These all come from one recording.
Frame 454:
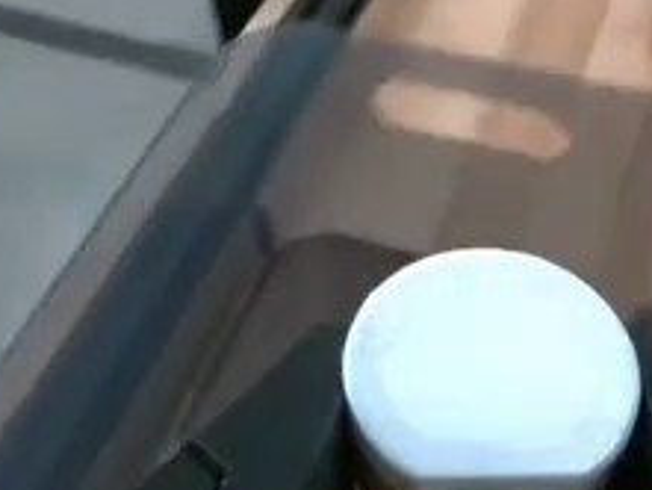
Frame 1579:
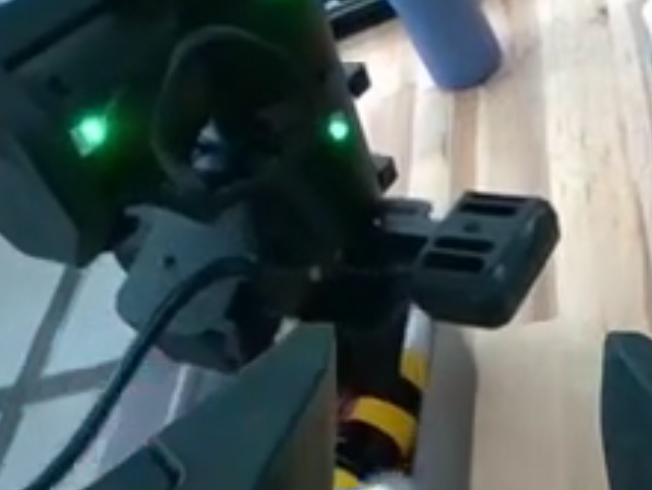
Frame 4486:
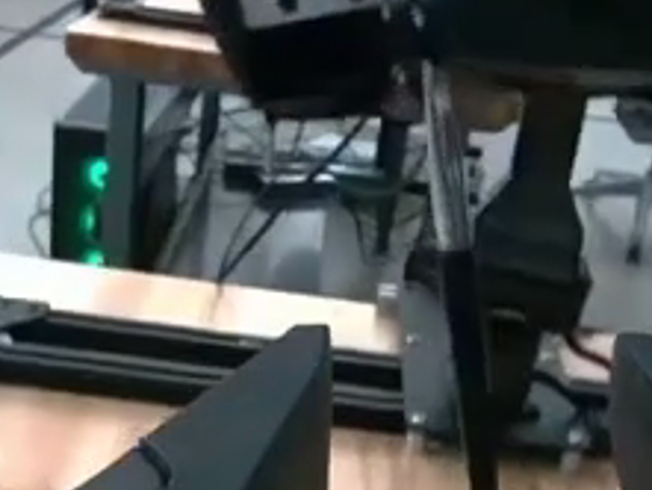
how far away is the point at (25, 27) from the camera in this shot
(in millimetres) 4825mm
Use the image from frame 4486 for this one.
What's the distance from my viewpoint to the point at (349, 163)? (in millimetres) 2870mm
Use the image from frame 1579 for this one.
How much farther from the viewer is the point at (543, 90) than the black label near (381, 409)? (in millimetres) 203mm
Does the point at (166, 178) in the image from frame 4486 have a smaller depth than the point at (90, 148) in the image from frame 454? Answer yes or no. no
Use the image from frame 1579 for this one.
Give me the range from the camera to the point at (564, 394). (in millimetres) 419mm
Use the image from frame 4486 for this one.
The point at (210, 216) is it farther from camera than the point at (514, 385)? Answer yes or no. yes
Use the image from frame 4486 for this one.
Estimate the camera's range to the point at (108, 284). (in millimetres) 791mm
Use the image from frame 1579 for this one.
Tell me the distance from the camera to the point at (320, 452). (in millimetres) 93mm
